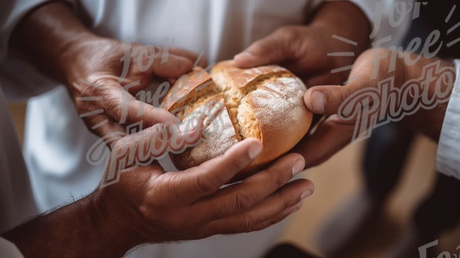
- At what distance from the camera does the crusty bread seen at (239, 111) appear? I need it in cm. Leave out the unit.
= 35.1
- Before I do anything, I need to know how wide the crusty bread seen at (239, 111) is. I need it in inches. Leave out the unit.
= 4.4
